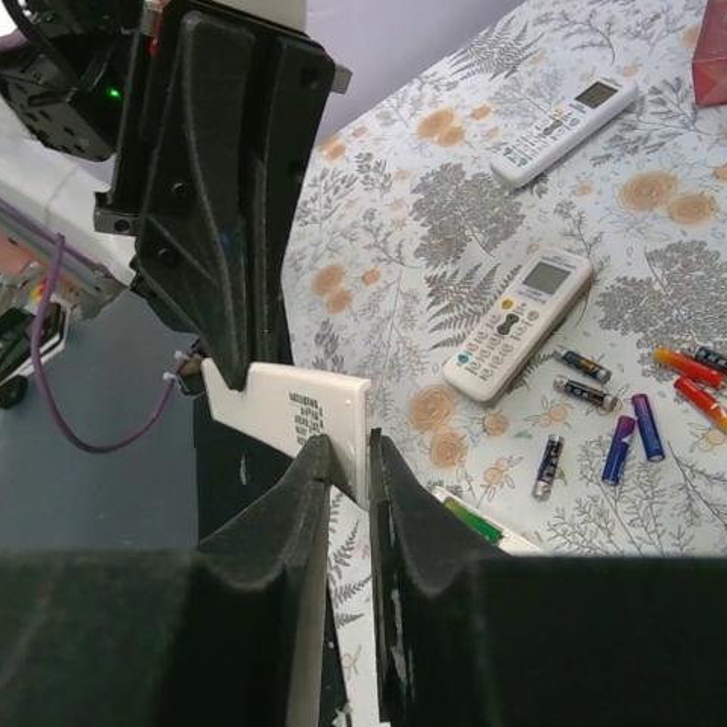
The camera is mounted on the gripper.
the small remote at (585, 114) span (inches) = 5.2
